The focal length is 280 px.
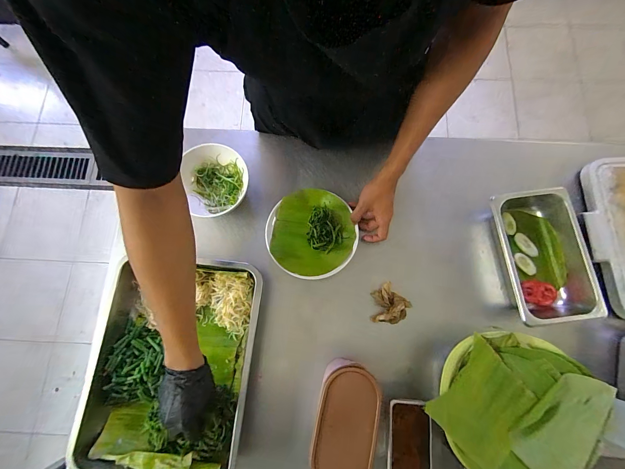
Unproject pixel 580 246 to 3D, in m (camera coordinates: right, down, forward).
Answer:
(0.535, 0.025, 0.556)

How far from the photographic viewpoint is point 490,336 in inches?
18.84

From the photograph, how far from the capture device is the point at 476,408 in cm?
45.7

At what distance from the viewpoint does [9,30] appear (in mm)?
1713

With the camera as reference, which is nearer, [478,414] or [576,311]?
[478,414]

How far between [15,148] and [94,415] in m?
1.879

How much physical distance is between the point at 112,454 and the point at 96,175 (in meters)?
1.552

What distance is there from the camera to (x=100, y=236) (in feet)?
5.056

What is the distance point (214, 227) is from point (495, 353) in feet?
1.936

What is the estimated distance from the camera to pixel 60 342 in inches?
52.06

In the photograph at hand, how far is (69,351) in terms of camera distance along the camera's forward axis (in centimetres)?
137.4

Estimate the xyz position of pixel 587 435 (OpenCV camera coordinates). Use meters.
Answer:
(0.420, 0.308, 0.427)

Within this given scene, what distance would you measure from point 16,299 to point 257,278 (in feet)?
5.299

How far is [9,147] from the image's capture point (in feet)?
5.274

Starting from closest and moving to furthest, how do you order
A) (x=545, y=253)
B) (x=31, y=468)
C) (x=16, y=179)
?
(x=545, y=253)
(x=31, y=468)
(x=16, y=179)

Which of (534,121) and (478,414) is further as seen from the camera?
(534,121)

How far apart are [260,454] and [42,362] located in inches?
60.26

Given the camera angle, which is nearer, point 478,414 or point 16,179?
point 478,414

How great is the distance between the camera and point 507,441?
17.47 inches

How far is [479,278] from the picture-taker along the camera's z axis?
60.1cm

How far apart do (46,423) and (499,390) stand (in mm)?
1768

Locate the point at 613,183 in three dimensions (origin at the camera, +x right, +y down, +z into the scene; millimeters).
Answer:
(648, -111, 602)

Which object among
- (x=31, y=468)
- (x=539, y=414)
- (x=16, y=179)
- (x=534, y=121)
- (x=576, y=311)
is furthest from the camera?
(x=534, y=121)
